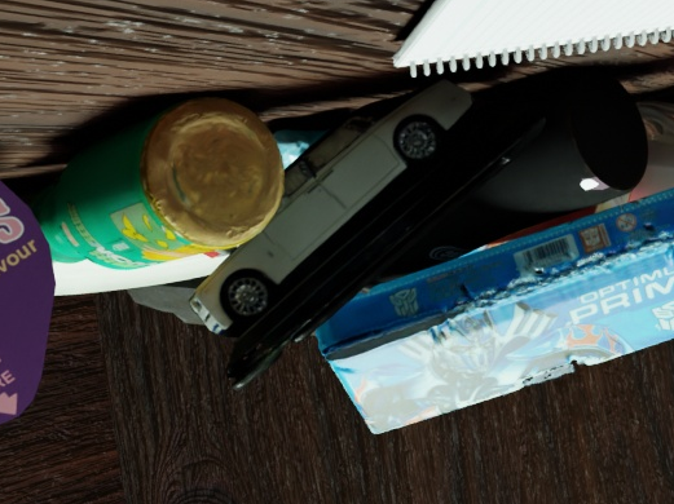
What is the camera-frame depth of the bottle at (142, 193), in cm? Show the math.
Opposite edges: (45, 237), (279, 150)
True size across the view ≈ 12.4 cm
Size in pixels = √((279 − 45)² + (237 − 150)²) = 250 px
Focal length ≈ 1190 px
Distance from the camera = focal length × true size / size in pixels = 1190 × 12.4 / 250 = 59.0 cm
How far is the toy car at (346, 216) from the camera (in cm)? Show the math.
Opposite edges: (227, 375), (530, 97)
True size across the view ≈ 20.3 cm
Size in pixels = √((530 − 227)² + (375 − 97)²) = 411 px
Distance from the camera = focal length × true size / size in pixels = 1190 × 20.3 / 411 = 58.8 cm
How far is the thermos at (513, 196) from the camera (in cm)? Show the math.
Opposite edges: (384, 271), (645, 173)
True size across the view ≈ 17.0 cm
Size in pixels = √((645 − 384)² + (271 − 173)²) = 279 px
Distance from the camera = focal length × true size / size in pixels = 1190 × 17.0 / 279 = 72.5 cm
